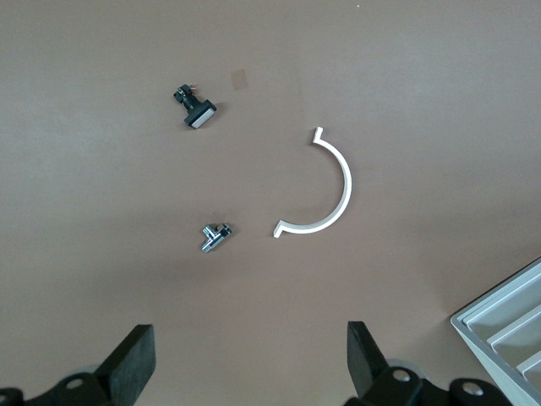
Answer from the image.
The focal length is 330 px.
Horizontally, the white C-shaped plastic strip at (282, 226) is offset from the gripper to the right.
